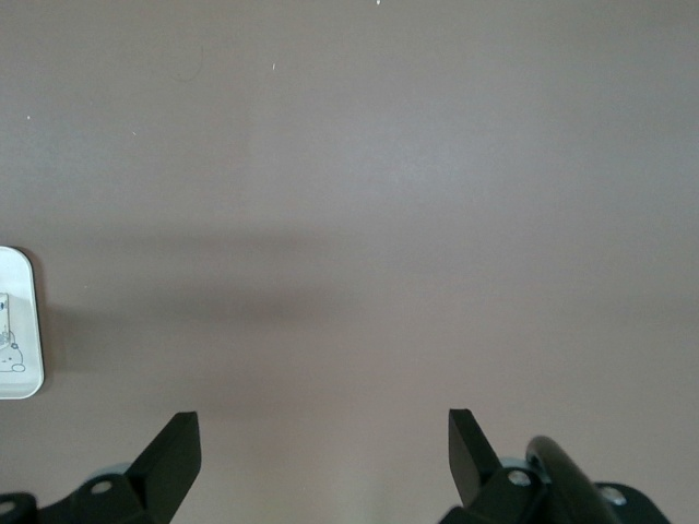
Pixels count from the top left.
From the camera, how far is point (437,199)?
Approximately 58.1 cm.
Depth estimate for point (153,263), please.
Approximately 58.5 cm.
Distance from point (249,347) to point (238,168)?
Approximately 25.3 cm.
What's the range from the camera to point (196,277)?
Approximately 59.0 cm.
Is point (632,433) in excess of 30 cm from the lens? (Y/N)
Y.
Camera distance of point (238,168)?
Approximately 56.7 cm.
